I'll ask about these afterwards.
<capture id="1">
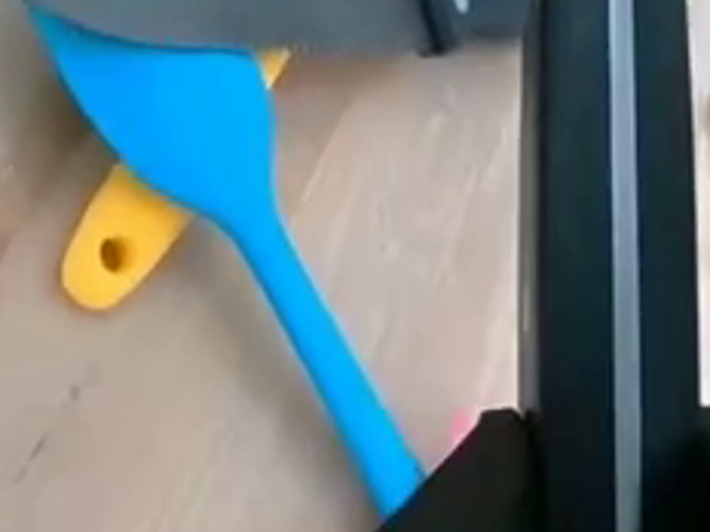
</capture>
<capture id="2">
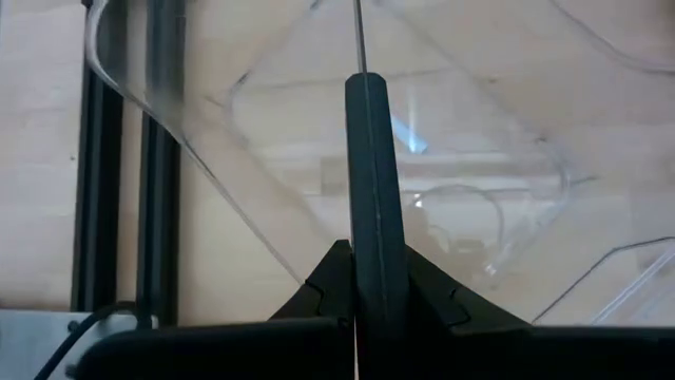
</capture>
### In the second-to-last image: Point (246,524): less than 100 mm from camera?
Nope.

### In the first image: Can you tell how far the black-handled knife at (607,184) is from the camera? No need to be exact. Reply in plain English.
96 mm.

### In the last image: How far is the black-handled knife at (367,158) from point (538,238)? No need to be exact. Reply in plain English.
Best guess: 172 mm.

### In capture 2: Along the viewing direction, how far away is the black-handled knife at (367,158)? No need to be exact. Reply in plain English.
83 mm.

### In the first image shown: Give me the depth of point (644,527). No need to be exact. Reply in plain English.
About 91 mm.

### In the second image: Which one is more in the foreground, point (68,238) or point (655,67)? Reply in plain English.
Point (655,67) is closer to the camera.

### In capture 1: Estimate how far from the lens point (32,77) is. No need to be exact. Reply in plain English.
About 191 mm.

